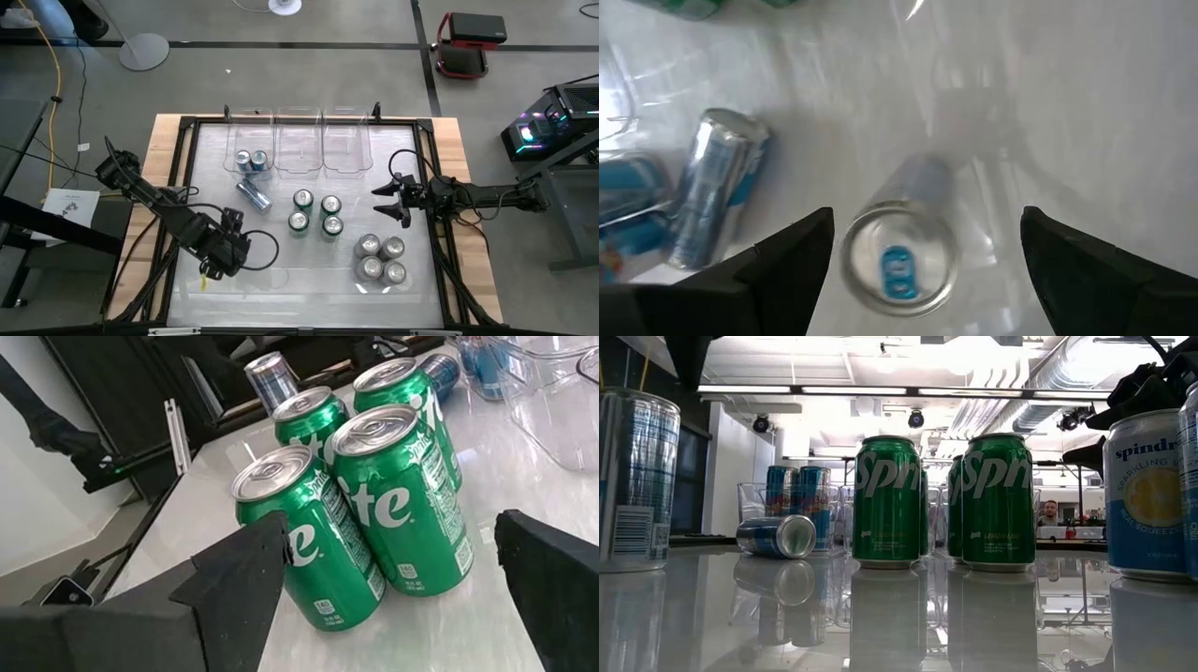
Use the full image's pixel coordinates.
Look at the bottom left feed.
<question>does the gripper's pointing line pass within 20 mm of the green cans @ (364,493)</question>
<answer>Nope.</answer>
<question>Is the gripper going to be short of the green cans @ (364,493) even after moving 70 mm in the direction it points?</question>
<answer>Yep.</answer>
